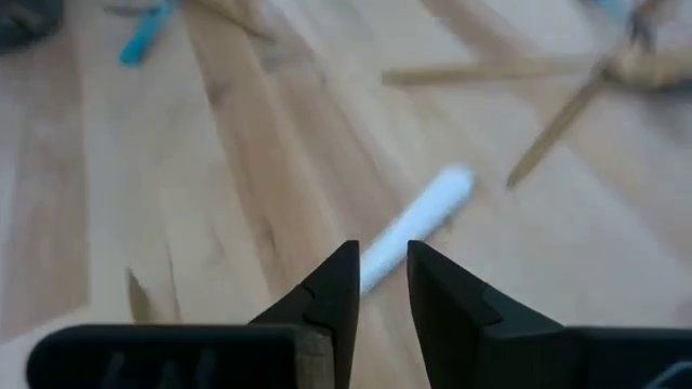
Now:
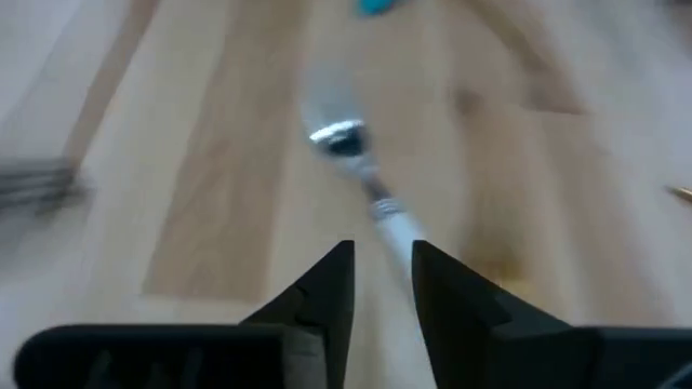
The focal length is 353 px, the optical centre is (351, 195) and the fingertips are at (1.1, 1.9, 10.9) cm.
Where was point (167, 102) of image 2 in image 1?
out of view
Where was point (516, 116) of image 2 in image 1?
[258, 84]
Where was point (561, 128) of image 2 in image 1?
[293, 75]
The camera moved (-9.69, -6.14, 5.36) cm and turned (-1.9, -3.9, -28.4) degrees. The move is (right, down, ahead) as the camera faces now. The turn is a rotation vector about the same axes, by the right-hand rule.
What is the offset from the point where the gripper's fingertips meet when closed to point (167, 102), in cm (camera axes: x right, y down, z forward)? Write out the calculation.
Same point in image 1: out of view, so can't triangulate
Estimated depth ≈ 18.3 cm
Right of the camera = (x − centre x) × depth ÷ focal length = (167 − 351) × 18.3 ÷ 353 = -9.5 cm
Down from the camera = (y − centre y) × depth ÷ focal length = (102 − 195) × 18.3 ÷ 353 = -4.8 cm
From the fingertips = (right, down, depth) − fingertips = (-9.5, -4.8, 18.3) − (1.1, 1.9, 10.9) = (-10.6, -6.7, 7.4) cm
Would closing now pinch that exact spot? no
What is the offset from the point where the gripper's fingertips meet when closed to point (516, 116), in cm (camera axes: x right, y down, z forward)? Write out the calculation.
Same point in image 1: (258, 84)
Lens distortion: small
Corrected for the turn = (258, 84) rotated by (1.9, 3.9, 28.4) degrees = (348, 47)
Disparity in x = 348 − 516 = -168 px
Pixels from centre = 348 − 351 = -3 px
Depth = (focal length × move right − pixels from centre × move ahead) ÷ disparity = (353 × (-9.69) − (-3) × 5.36) ÷ (-168) = (-3420.57 − (-16.08)) ÷ (-168) = -3404.49 ÷ (-168) = 20.3 cm
Right of the camera = (x − centre x) × depth ÷ focal length = (516 − 351) × 20.3 ÷ 353 = 9.5 cm
Down from the camera = (y − centre y) × depth ÷ focal length = (116 − 195) × 20.3 ÷ 353 = -4.5 cm
From the fingertips = (right, down, depth) − fingertips = (9.5, -4.5, 20.3) − (1.1, 1.9, 10.9) = (8.4, -6.4, 9.4) cm
Would closing now pinch that exact spot? no
